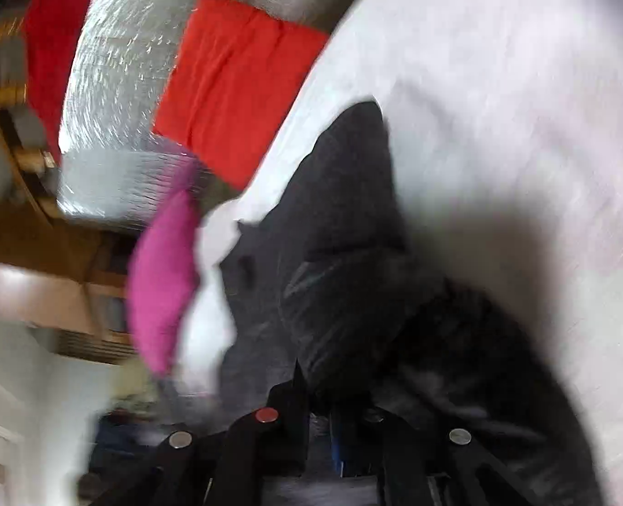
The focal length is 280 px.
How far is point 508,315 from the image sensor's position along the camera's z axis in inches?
3.76

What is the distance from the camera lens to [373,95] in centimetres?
22.2

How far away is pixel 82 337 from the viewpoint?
9.423 ft

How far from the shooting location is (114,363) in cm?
319.4

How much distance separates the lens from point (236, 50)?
0.439 meters

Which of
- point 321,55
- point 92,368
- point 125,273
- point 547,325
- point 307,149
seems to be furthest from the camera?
point 92,368

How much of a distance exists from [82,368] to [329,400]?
15.026 ft

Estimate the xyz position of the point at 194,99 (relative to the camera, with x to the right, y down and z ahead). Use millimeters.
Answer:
(-262, -354, 530)

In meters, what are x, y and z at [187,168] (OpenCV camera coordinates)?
(-0.375, -0.264, 0.770)

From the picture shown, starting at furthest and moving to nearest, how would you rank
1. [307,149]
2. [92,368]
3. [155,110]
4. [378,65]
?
1. [92,368]
2. [155,110]
3. [307,149]
4. [378,65]

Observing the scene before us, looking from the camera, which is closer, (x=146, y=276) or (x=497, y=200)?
(x=497, y=200)

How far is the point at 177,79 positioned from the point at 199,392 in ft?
2.667

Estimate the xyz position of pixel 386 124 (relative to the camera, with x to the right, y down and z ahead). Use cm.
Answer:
(5.6, -10.0, 19.6)

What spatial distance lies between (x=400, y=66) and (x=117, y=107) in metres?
0.726

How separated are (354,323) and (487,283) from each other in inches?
2.59

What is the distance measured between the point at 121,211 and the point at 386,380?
38.48 inches

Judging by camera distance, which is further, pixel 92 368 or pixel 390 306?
pixel 92 368

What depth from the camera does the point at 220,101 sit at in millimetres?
505

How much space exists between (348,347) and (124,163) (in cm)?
86.9

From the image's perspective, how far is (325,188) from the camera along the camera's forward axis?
17.9 centimetres

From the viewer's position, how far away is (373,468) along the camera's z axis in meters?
0.060

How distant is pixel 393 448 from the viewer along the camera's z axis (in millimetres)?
58

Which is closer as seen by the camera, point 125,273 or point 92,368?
point 125,273
